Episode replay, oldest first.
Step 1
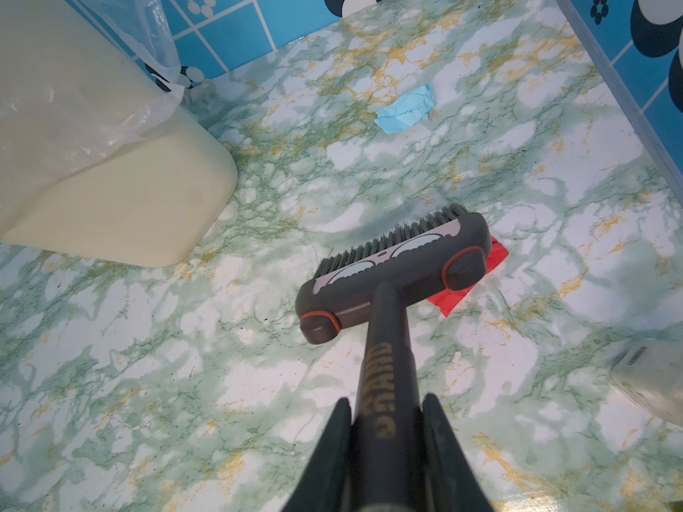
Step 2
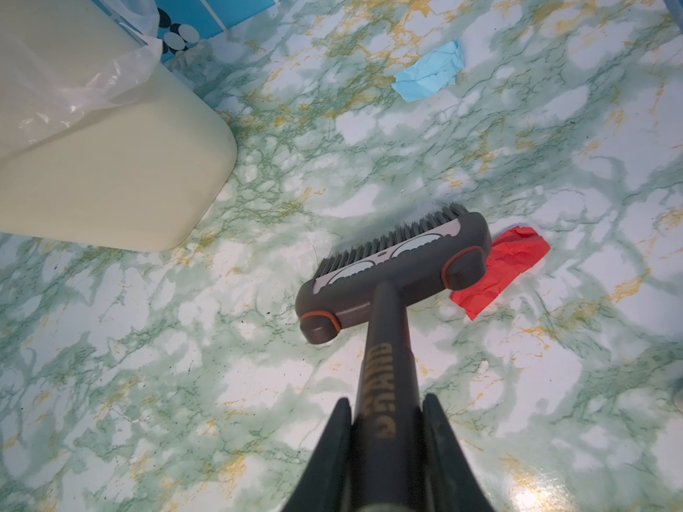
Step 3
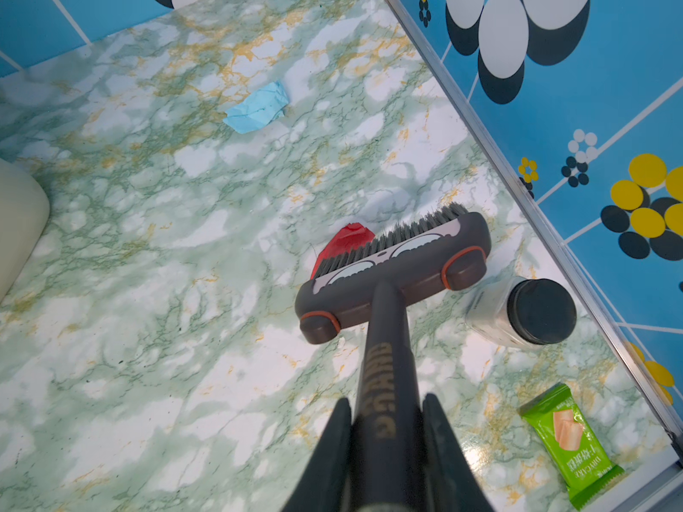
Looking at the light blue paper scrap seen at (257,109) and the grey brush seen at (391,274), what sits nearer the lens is the grey brush.
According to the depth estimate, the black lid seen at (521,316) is 18.1 cm from the camera.
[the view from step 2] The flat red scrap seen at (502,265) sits 22.8 cm from the camera.
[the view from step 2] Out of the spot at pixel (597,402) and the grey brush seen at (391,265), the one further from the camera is the spot at pixel (597,402).
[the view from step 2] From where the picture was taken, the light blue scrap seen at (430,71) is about 28.0 cm away.
